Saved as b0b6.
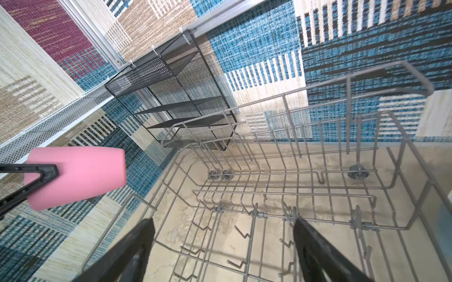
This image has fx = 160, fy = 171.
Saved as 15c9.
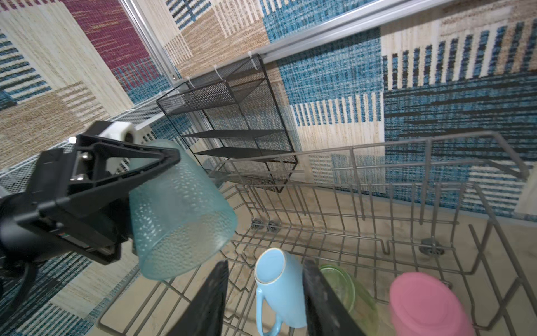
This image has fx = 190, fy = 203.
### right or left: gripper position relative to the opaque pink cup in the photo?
Left.

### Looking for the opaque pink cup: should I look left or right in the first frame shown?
Left.

